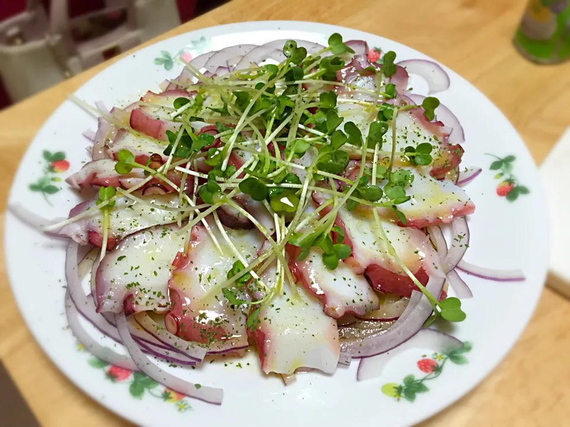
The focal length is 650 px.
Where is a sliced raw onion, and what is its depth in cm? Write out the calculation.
Pixel: (398, 327)
Endpoints: (352, 356), (445, 280)
Apparent size = sqrt((445 - 352)^2 + (356 - 280)^2) = 120 px
Actual size ≈ 5.0 cm
Depth = focal length * actual size / apparent size = 650 * 5.0 / 120 = 27.1 cm
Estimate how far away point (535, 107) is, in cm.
39.5
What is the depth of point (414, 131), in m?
0.32
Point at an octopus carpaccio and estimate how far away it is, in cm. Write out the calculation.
Pixel: (269, 200)
Endpoints: (62, 233), (456, 171)
Apparent size = sqrt((456 - 62)^2 + (233 - 171)^2) = 399 px
Actual size ≈ 17.6 cm
Depth = focal length * actual size / apparent size = 650 * 17.6 / 399 = 28.7 cm
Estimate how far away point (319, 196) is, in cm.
28.8
